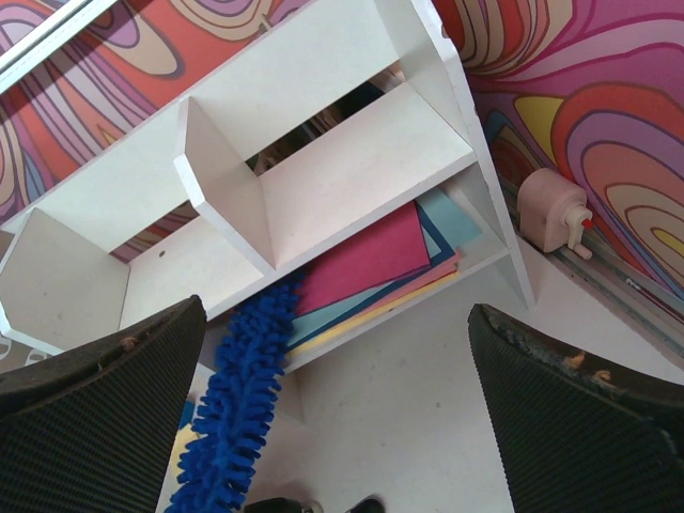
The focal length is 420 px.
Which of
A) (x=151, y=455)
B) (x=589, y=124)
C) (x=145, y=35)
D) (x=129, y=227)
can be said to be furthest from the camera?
(x=145, y=35)

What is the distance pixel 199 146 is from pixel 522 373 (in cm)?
29.6

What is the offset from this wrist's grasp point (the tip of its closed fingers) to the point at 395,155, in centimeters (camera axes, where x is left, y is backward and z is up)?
(-4.9, -21.3, 10.8)

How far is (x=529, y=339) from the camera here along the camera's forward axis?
108mm

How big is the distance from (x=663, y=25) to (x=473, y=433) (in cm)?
37.8

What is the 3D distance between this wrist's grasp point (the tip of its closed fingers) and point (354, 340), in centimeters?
44.3

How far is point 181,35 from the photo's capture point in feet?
2.033

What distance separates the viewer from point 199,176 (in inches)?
11.92

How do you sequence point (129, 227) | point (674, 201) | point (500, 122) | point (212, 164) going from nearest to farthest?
point (212, 164) → point (674, 201) → point (129, 227) → point (500, 122)

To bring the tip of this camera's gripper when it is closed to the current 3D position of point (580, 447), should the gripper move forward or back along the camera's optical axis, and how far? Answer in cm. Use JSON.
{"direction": "back", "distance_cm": 6.8}

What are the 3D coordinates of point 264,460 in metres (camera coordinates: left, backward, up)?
(0.098, -0.542, -0.256)

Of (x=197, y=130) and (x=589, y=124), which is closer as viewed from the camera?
(x=197, y=130)

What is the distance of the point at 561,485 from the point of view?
8.8cm

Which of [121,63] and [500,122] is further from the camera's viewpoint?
[121,63]

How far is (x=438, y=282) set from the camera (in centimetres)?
41.9

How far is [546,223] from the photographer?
0.493 metres

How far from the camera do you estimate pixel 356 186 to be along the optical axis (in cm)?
36.5

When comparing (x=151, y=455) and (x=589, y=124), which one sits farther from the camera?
(x=589, y=124)

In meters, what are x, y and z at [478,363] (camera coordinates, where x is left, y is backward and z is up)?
(-0.047, -0.143, -0.035)

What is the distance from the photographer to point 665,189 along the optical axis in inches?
14.34

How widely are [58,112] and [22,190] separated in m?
0.150

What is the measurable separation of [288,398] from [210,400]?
15.2cm

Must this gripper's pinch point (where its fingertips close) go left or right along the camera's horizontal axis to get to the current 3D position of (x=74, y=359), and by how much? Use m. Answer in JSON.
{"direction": "left", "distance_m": 0.056}

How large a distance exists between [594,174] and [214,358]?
1.455 feet

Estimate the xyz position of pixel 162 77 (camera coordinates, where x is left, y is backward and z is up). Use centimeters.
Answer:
(27.4, -64.7, 28.3)

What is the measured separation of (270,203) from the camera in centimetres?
41.3
